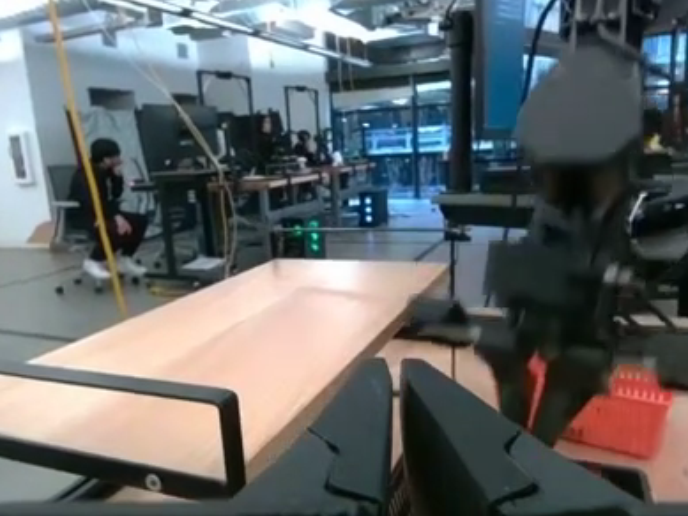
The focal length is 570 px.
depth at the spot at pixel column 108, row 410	284 mm.
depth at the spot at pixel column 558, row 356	324 mm.
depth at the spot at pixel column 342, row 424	76 mm.
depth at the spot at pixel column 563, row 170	305 mm.
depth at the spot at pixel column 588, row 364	316 mm.
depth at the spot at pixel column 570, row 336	317 mm.
